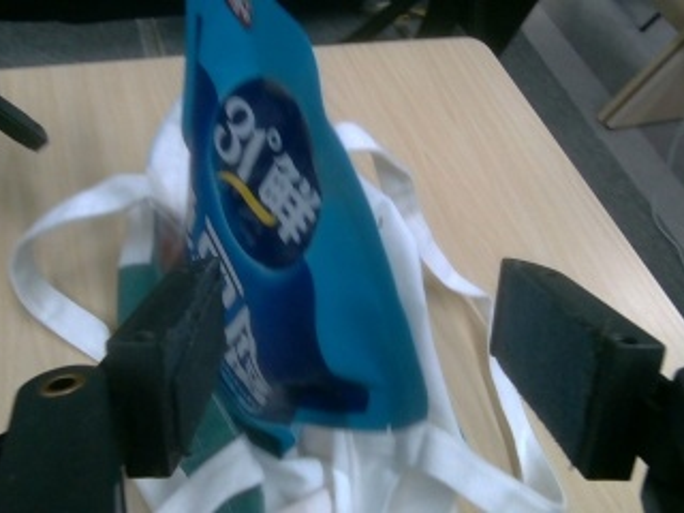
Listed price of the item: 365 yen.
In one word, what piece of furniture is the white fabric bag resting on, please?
Table

What distance separates the surface at x=578, y=488 from the camera, in mm?
~343 mm

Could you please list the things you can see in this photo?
There is a blue packet, a white fabric bag with straps, a light wooden table and two dark gripper jaws.

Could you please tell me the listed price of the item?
365 yen

Depth reading at the blue pouch at x=291, y=229, in mm?
~145 mm

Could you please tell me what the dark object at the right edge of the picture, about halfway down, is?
A gripper jaw

